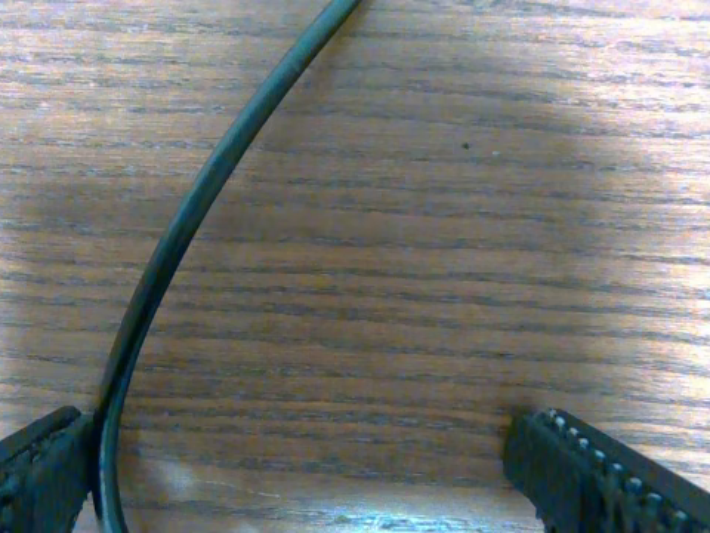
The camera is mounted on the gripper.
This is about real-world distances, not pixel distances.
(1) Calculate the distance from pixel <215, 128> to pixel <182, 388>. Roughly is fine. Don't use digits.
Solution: Fifty-four millimetres
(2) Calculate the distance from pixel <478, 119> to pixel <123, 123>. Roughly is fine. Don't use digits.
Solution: Seventy-three millimetres
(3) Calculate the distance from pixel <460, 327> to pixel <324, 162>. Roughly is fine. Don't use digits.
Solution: Forty-four millimetres
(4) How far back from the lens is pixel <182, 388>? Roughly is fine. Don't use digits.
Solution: Ninety-six millimetres
